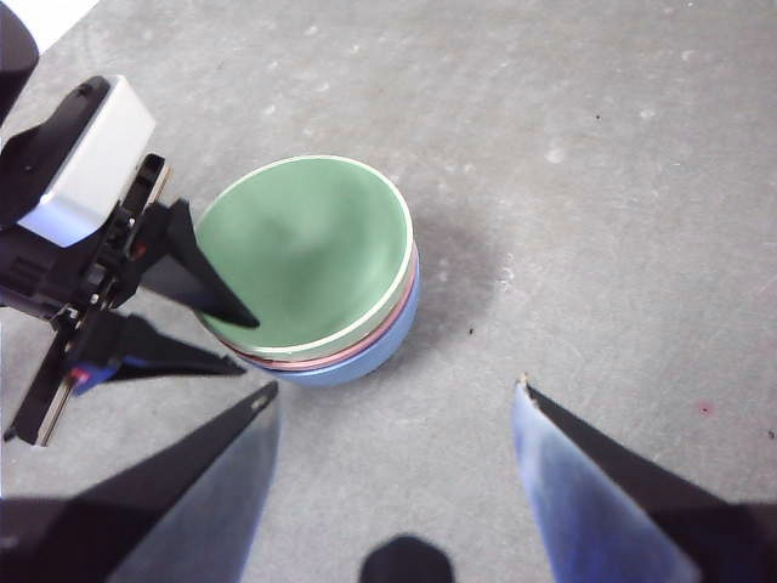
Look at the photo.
> Does a move to the right take the gripper toward the blue bowl at pixel (362,363)? Yes or no?
No.
> To bring the green bowl at pixel (308,237) into line with the stationary gripper, toward which side of the picture should it be moved?
Right.
> Measured from the green bowl at pixel (308,237), is the blue bowl at pixel (362,363) up or down in the camera frame?
Down.
